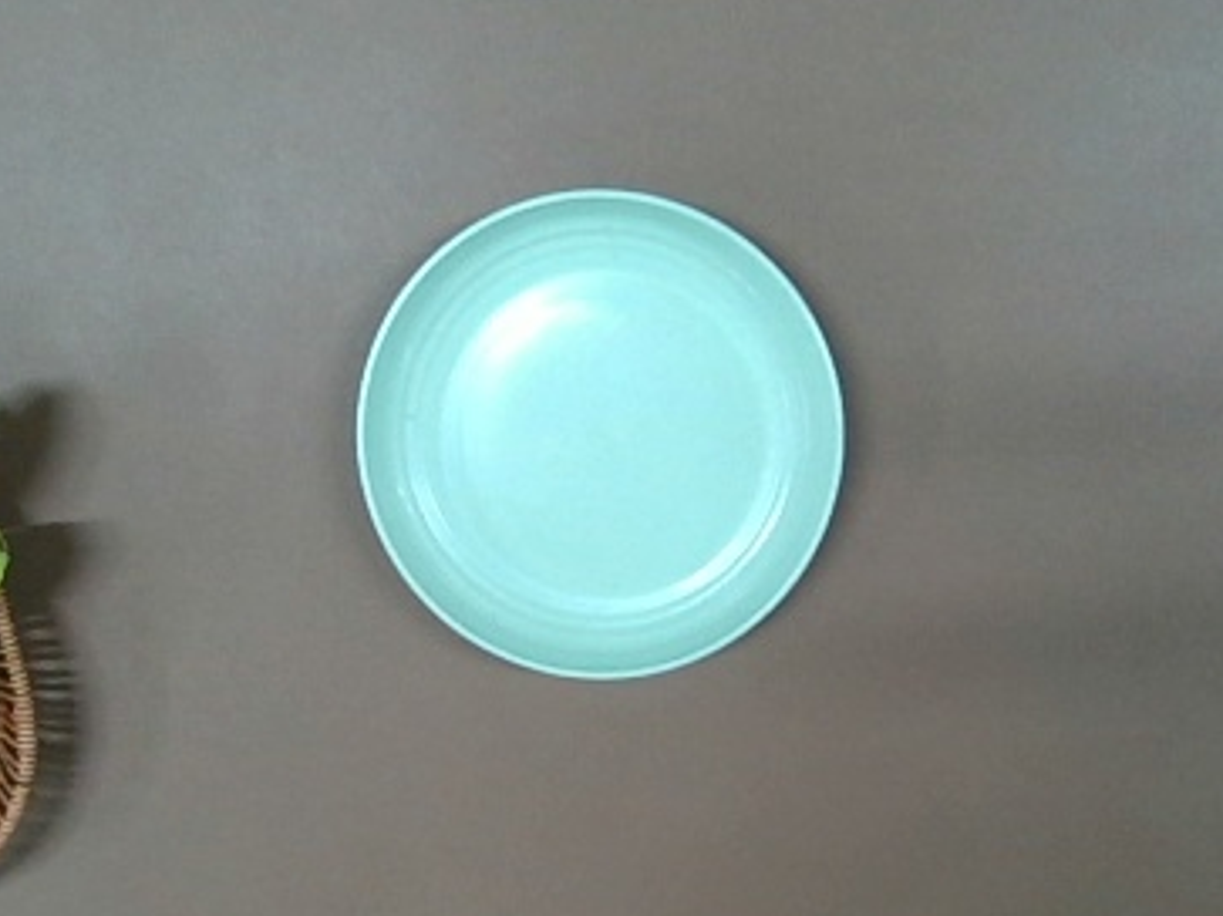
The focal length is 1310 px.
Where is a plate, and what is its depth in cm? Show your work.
Position in the image: (601, 412)
Edge pixels: (599, 190), (599, 678)
Apparent span = 678 - 190 = 488 px
Real span ≈ 20.0 cm
Depth = focal length * real span / apparent span = 1310 * 20.0 / 488 = 53.7 cm
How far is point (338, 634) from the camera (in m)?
0.583
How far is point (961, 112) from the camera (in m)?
0.520
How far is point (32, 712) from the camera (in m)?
0.565
